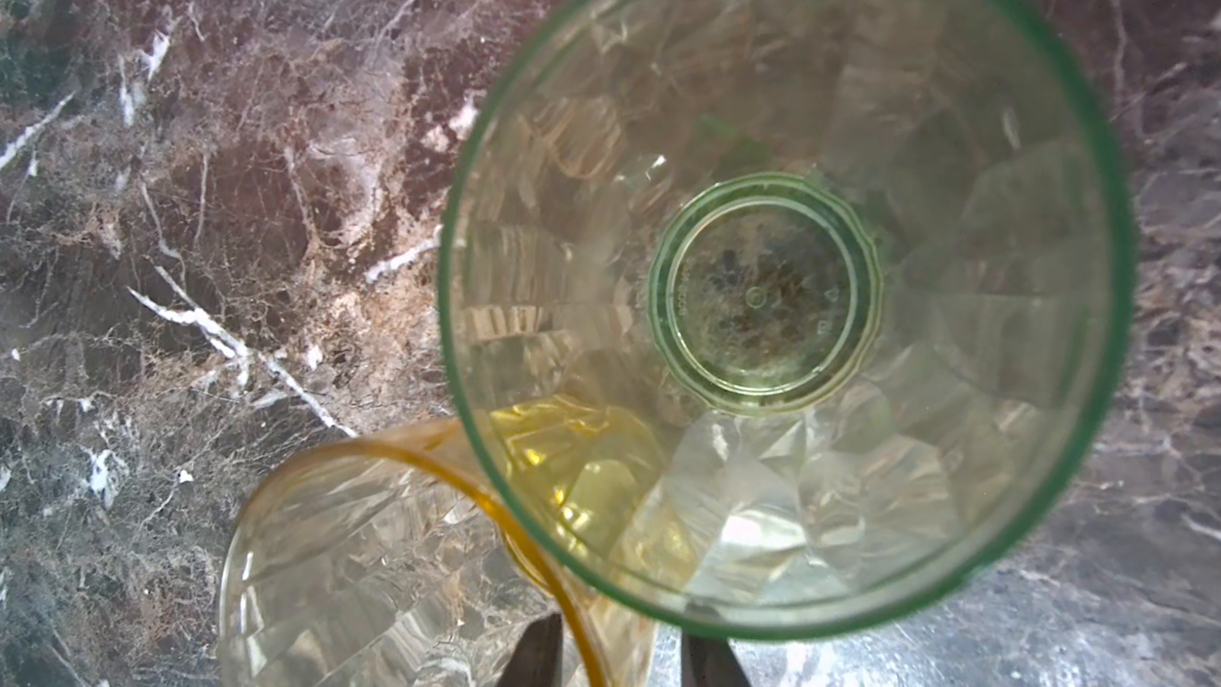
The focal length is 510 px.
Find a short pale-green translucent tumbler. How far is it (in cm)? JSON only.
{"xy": [788, 236], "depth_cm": 14.6}
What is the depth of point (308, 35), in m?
0.193
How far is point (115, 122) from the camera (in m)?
0.232
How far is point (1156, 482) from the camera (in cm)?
12.5
